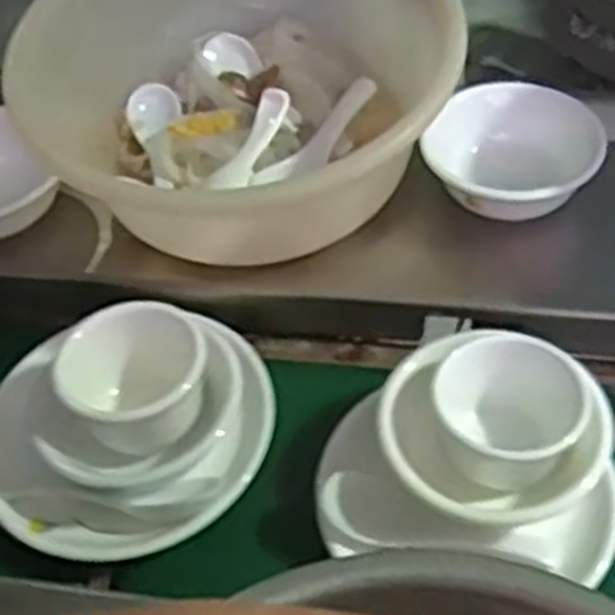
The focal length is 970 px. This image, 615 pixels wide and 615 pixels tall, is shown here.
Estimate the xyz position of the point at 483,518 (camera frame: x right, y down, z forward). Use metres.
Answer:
(0.088, 0.105, 0.486)

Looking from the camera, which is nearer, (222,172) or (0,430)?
(0,430)

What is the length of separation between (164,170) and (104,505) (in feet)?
0.737

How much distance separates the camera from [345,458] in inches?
20.37

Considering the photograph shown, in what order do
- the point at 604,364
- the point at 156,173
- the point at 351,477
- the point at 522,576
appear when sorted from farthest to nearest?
the point at 156,173, the point at 604,364, the point at 351,477, the point at 522,576

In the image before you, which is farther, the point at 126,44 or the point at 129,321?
the point at 126,44

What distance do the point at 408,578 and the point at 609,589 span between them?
0.495 ft

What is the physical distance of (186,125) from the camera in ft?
2.099

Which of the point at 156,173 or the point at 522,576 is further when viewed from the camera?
the point at 156,173

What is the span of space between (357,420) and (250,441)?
5.9 cm

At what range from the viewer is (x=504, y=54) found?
233.3 centimetres

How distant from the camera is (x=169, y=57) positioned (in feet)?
2.259

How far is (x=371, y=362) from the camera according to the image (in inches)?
23.24

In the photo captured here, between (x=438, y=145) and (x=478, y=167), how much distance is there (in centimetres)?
3.0

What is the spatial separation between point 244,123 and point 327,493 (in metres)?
0.280

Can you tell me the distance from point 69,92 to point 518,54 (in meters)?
1.902

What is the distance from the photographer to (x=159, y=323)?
21.52 inches

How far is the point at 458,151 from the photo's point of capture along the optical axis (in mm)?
622

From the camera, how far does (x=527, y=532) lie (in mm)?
491

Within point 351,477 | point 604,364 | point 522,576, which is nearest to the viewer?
point 522,576

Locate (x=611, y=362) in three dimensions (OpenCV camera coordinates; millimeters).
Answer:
(180, 33, 572)

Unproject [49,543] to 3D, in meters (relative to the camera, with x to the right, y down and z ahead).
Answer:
(-0.134, 0.123, 0.515)

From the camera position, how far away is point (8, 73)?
0.580 metres
